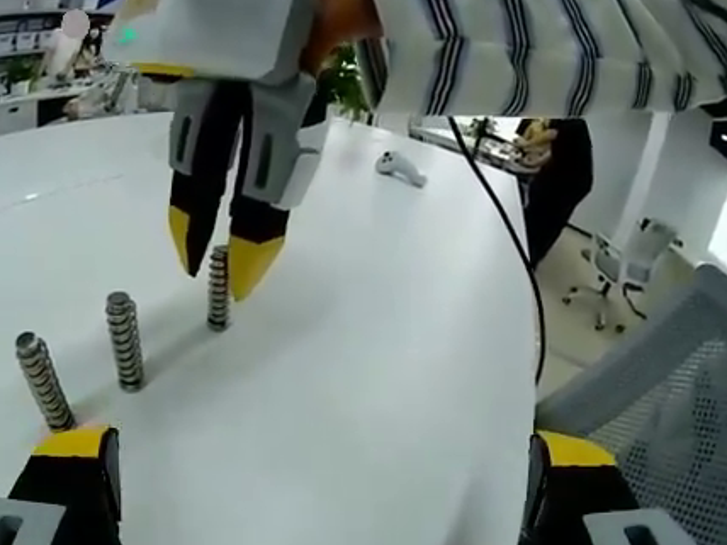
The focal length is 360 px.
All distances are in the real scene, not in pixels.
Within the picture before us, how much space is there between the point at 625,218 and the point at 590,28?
4.575m

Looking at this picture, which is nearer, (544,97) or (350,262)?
(544,97)

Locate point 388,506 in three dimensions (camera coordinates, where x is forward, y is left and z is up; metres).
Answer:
(0.147, -0.014, -0.113)

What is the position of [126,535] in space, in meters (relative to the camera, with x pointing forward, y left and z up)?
(0.094, 0.095, -0.110)

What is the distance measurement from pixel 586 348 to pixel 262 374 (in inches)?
92.35

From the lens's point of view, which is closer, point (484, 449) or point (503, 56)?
point (503, 56)

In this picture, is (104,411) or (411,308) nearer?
(104,411)

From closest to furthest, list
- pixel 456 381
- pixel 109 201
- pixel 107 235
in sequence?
pixel 456 381 < pixel 107 235 < pixel 109 201

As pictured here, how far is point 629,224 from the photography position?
3.365 m

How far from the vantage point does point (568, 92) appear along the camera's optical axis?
16.7 centimetres

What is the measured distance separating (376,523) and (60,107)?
330.7cm

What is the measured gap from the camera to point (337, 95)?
27.14 inches

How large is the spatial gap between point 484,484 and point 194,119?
0.841 ft

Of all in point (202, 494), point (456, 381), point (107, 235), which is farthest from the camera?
point (107, 235)

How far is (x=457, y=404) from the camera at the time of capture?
22.2 cm

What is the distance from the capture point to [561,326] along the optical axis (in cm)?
212.3

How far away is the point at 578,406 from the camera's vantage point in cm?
21.1

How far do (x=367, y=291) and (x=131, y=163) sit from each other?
46.2cm

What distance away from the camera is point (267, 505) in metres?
0.133

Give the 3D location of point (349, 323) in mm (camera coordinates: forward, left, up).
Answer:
(271, 11, -39)

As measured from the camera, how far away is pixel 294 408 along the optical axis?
0.188m

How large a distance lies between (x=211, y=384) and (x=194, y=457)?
1.97 inches

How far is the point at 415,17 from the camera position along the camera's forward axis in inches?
5.44
